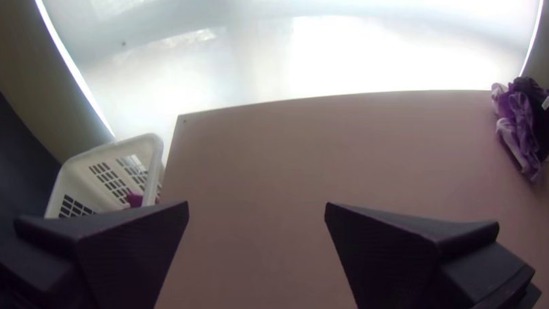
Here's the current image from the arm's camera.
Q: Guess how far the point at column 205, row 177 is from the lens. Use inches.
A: 16.7 in from the camera.
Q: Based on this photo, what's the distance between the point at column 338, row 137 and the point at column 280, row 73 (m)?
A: About 0.288 m.
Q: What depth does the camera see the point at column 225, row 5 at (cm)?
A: Maybe 47.6 cm.
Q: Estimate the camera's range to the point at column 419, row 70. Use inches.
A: Around 24.9 in.
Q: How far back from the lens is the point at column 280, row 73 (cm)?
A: The point at column 280, row 73 sits about 63.7 cm away.
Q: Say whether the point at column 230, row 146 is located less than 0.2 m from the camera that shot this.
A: No.
